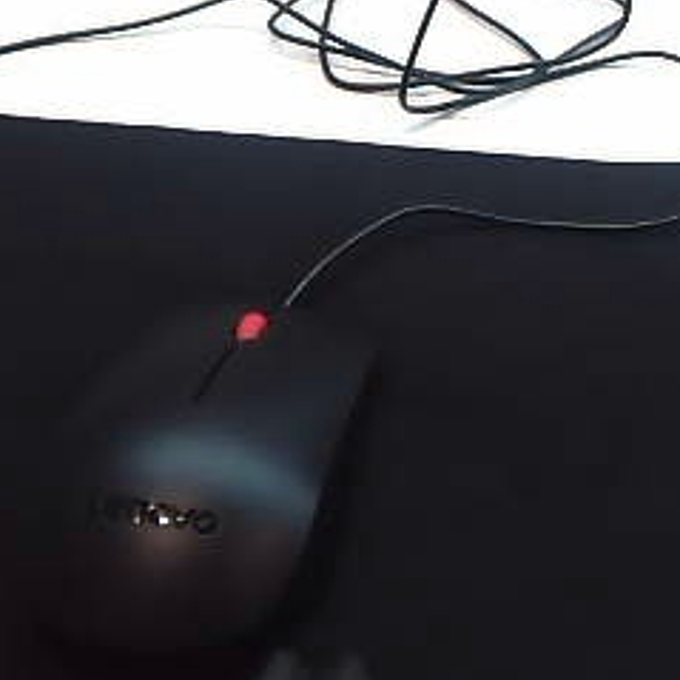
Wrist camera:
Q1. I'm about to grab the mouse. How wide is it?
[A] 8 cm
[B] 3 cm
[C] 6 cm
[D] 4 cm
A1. [C] 6 cm

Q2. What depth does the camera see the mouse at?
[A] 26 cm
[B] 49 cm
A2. [A] 26 cm

